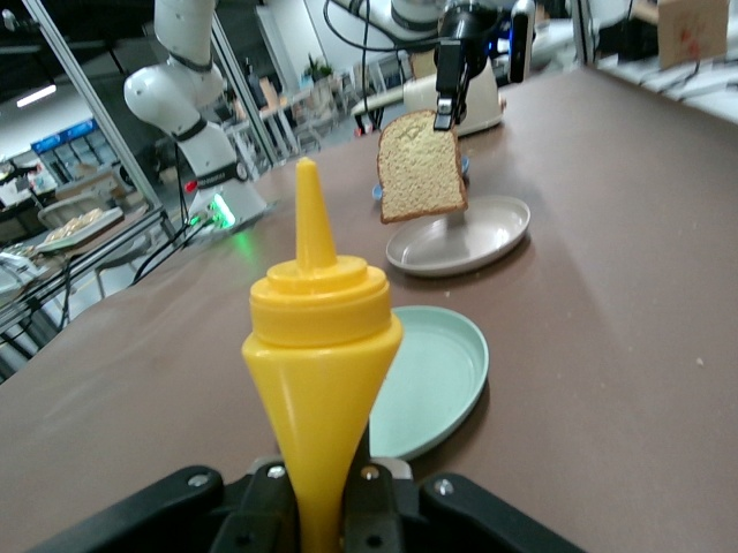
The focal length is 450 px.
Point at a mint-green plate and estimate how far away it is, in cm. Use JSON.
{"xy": [436, 377], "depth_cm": 39.6}
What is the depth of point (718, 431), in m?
0.274
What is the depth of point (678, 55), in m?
1.074
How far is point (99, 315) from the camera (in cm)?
88.1
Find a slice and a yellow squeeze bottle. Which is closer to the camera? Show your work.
Slice: pixel (419, 160), depth ≈ 57.1 cm
Yellow squeeze bottle: pixel (321, 346), depth ≈ 10.2 cm
Comparison: 10.2 < 57.1
Closer: yellow squeeze bottle
